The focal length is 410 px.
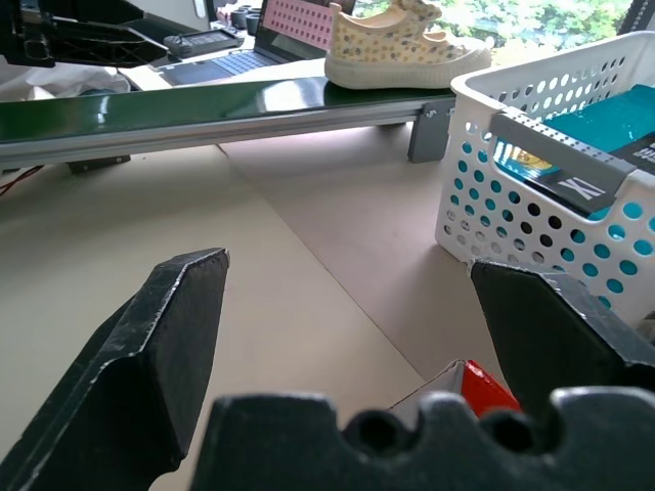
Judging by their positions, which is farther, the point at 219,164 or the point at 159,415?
the point at 219,164

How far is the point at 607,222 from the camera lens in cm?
20.7

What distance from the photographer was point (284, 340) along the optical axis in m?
0.27

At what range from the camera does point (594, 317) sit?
0.06 metres

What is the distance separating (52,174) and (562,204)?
0.44 metres

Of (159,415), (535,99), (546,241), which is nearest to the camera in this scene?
(159,415)

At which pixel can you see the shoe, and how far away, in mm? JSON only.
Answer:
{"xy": [404, 46], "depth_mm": 385}

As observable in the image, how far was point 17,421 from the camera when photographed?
224mm

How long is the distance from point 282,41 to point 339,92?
55.0 centimetres

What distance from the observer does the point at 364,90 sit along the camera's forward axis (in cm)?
41.1

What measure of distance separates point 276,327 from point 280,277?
0.153 feet

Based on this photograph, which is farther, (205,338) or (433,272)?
(433,272)

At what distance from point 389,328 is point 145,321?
0.760ft

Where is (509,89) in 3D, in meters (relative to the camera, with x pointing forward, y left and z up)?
(0.289, -0.132, 0.110)

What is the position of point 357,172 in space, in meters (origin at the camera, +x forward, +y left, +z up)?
(0.426, -0.035, 0.074)

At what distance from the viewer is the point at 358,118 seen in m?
0.39

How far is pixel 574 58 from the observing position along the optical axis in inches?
12.46

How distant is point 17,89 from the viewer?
422 millimetres
